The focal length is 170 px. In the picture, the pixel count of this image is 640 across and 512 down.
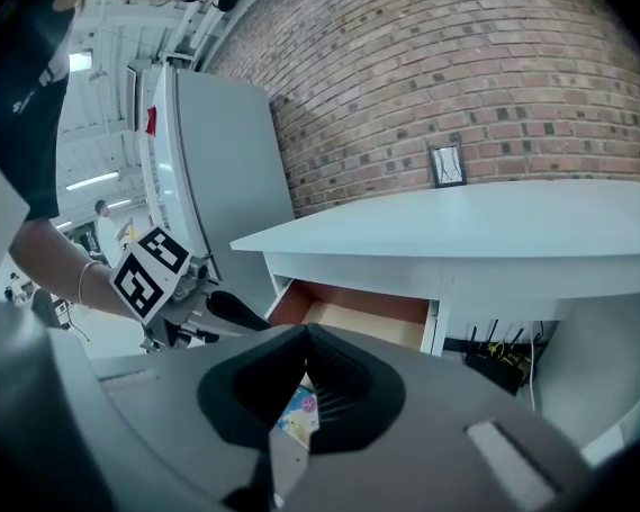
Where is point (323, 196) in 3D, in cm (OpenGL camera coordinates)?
(1.9, 30.8, -84.2)

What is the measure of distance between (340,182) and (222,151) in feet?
1.789

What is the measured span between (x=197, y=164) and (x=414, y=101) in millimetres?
846

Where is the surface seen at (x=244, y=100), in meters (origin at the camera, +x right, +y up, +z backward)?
(-0.364, 0.764, -0.595)

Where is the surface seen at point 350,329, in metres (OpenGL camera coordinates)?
(0.065, -0.155, -0.345)

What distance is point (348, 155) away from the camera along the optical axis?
2.235ft

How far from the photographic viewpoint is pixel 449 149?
44.2 cm

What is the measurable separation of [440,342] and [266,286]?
72.8cm

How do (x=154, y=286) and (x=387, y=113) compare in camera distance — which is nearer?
(x=154, y=286)

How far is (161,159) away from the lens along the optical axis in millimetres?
493

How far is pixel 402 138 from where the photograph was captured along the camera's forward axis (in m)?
0.530

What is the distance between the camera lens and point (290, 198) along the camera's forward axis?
0.976 m

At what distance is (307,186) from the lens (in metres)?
0.872

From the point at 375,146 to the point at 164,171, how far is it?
0.895 metres

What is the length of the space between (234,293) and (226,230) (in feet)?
1.575

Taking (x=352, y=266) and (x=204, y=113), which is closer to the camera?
(x=352, y=266)

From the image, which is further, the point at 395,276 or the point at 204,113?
the point at 204,113

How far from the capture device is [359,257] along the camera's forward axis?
8.22 inches

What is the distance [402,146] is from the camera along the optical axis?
1.783 feet

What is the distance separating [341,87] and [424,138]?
0.432 meters

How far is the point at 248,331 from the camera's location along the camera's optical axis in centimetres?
18.7

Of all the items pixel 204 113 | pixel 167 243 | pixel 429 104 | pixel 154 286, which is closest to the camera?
pixel 154 286

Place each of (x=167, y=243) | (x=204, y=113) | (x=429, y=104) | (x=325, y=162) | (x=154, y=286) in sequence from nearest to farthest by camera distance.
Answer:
(x=154, y=286) → (x=167, y=243) → (x=429, y=104) → (x=204, y=113) → (x=325, y=162)
